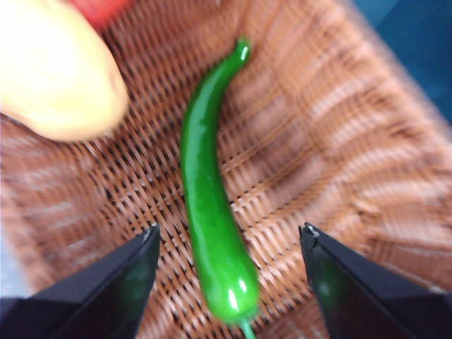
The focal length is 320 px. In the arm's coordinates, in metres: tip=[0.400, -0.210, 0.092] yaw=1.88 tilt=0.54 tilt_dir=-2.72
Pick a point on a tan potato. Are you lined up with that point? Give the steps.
Tan potato: pixel (63, 87)
Going straight down, the gripper lands at: (236, 233)
Offset right in the picture ≈ -0.084 m
Offset up in the picture ≈ 0.072 m
Picture right, in the arm's axes = (cos(yaw), sin(yaw)) = (cos(1.88), sin(1.88)) = (-0.304, 0.953)
Picture up, in the arm's axes = (-sin(yaw), cos(yaw)) = (-0.953, -0.304)
Move = offset right * picture right + offset up * picture up = -0.084 * (-0.304, 0.953) + 0.072 * (-0.953, -0.304) = (-0.043, -0.102) m
Target = tip + move = (0.400, -0.210) + (-0.043, -0.102) = (0.357, -0.312) m
Length of the move = sqrt((-0.043)^2 + (-0.102)^2) = 0.111 m
Lined up (within 0.02 m)? 0.111 >= 0.02, so no
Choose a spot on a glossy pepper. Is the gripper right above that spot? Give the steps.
Glossy pepper: pixel (224, 266)
Going straight down, the gripper lands at: (236, 233)
Offset right in the picture ≈ -0.005 m
Offset up in the picture ≈ -0.017 m
Picture right, in the arm's axes = (cos(yaw), sin(yaw)) = (cos(1.88), sin(1.88)) = (-0.304, 0.953)
Picture up, in the arm's axes = (-sin(yaw), cos(yaw)) = (-0.953, -0.304)
Move = offset right * picture right + offset up * picture up = -0.005 * (-0.304, 0.953) + (-0.017) * (-0.953, -0.304) = (0.018, 0.000) m
Target = tip + move = (0.400, -0.210) + (0.018, 0.000) = (0.418, -0.210) m
Length of the move = sqrt(0.018^2 + 0.000^2) = 0.018 m
Lined up (within 0.02 m)? 0.018 < 0.02, so yes
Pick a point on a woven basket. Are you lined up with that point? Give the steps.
Woven basket: pixel (332, 143)
Going straight down, the gripper lands at: (236, 233)
Offset right in the picture ≈ 0.058 m
Offset up in the picture ≈ 0.053 m
Picture right, in the arm's axes = (cos(yaw), sin(yaw)) = (cos(1.88), sin(1.88)) = (-0.304, 0.953)
Picture up, in the arm's axes = (-sin(yaw), cos(yaw)) = (-0.953, -0.304)
Move = offset right * picture right + offset up * picture up = 0.058 * (-0.304, 0.953) + 0.053 * (-0.953, -0.304) = (-0.068, 0.039) m
Target = tip + move = (0.400, -0.210) + (-0.068, 0.039) = (0.332, -0.171) m
Length of the move = sqrt((-0.068)^2 + 0.039^2) = 0.078 m
Lined up (within 0.02 m)? 0.078 >= 0.02, so no
